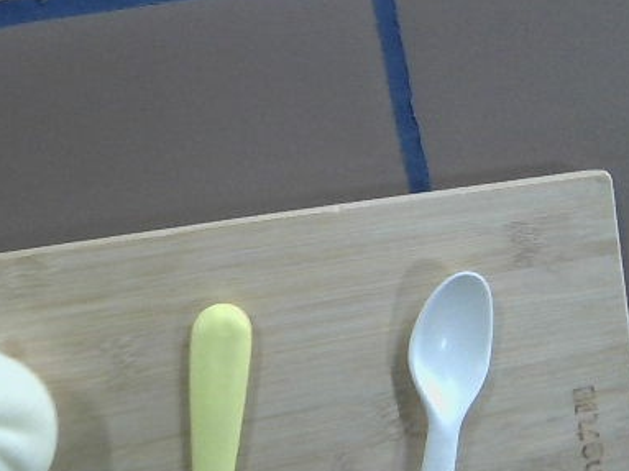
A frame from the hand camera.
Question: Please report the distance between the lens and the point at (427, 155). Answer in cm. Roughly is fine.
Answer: 27 centimeters

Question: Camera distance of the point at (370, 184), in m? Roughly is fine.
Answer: 0.26 meters

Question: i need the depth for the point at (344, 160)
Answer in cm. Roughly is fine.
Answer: 26 centimeters

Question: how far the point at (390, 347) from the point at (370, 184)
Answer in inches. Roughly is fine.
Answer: 2 inches

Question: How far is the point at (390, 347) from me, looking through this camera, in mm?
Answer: 243 millimeters

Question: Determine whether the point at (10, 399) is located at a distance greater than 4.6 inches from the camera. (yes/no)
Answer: yes

